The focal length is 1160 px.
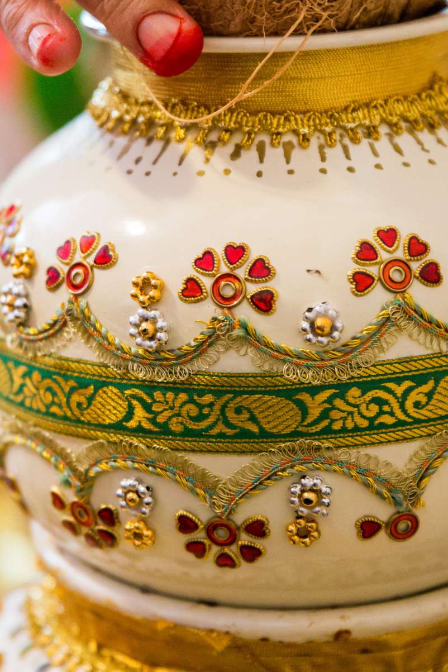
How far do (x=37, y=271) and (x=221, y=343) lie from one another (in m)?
0.10

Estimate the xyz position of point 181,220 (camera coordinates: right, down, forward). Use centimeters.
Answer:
(-2, -5, 49)

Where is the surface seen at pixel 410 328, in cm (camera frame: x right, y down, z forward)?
(8, 0, 48)

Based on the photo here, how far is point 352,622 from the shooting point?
53 cm

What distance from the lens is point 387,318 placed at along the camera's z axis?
0.47 m

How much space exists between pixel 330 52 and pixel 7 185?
0.19 m

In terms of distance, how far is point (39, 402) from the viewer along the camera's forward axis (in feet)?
1.73

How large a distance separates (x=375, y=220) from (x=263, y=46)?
0.09 metres

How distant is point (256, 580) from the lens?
0.51m

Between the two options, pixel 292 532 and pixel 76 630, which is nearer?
pixel 292 532

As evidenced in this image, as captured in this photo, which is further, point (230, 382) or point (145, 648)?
point (145, 648)

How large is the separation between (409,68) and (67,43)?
16 centimetres

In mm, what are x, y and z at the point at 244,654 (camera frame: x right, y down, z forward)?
(10, 145, 542)

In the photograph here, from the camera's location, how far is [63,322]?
51 cm

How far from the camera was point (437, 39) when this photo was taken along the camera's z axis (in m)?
0.53

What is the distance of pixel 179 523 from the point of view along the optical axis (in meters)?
0.50

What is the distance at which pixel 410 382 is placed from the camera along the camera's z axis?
1.57 feet

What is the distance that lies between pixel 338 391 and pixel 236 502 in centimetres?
6

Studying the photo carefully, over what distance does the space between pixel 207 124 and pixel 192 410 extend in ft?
0.42

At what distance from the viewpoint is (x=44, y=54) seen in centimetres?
48
